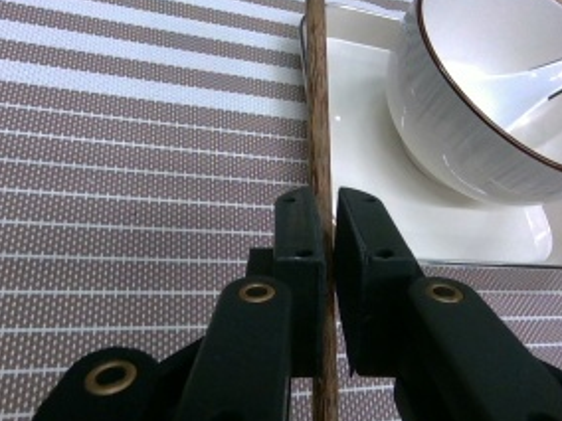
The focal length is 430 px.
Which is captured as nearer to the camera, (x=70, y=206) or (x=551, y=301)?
(x=70, y=206)

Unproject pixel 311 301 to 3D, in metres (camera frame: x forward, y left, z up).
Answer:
(0.080, -0.006, -0.017)

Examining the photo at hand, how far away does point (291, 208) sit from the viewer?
0.098 m

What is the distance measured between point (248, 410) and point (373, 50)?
24.2 cm

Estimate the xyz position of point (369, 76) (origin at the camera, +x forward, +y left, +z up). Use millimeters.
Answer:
(242, -50, 76)

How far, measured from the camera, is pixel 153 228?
16.8 cm

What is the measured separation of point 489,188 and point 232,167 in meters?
0.109

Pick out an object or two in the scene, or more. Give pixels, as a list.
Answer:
- thin wooden chopstick [317, 82]

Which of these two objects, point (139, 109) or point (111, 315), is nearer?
point (111, 315)

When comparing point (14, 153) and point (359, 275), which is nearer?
point (359, 275)

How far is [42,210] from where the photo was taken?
0.520 ft

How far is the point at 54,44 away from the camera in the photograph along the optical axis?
192 mm

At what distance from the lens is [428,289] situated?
0.073m

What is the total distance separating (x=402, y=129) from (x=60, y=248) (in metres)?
0.148

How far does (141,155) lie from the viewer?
7.11 inches

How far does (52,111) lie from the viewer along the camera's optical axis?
17.7cm

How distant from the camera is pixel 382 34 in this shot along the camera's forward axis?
25.1 centimetres

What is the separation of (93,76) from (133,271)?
93 mm
